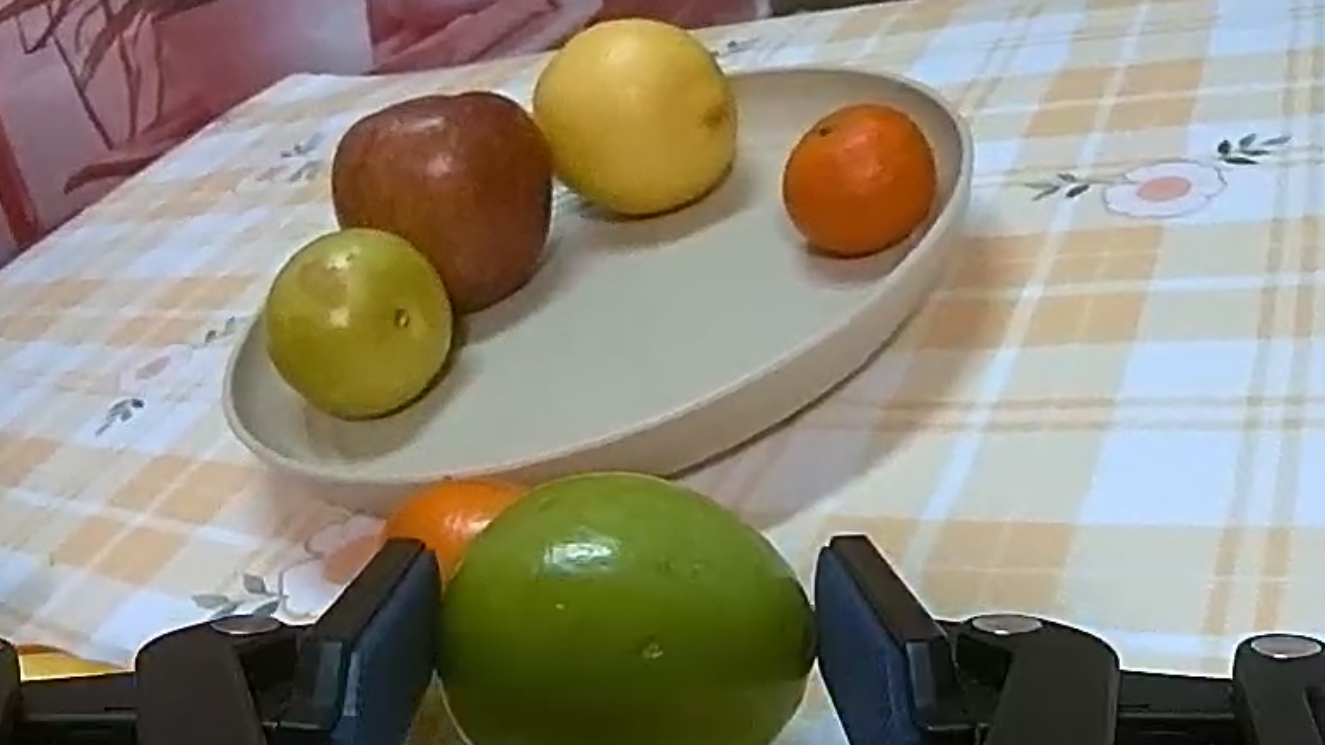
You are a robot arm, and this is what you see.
**Question:** Suppose you list the objects from nearest to farthest relative to the camera. Is the small orange at <853, 178> listed later than the green fruit at <623, 636>?
**Answer:** yes

**Question:** To avoid crossing, the arm entering from the image's right edge should take which object, the small orange at <853, 178> or the green fruit at <623, 636>?
**Answer:** the small orange

**Question:** If this were one lens of a stereo pair, which would show the smaller disparity between left and right images: the big yellow fruit at <634, 101> or the green fruit at <623, 636>?
**Answer:** the big yellow fruit

**Question:** After rotating the image 180 degrees, does the big yellow fruit at <634, 101> appear to the left of the small orange at <853, 178>?
**Answer:** no

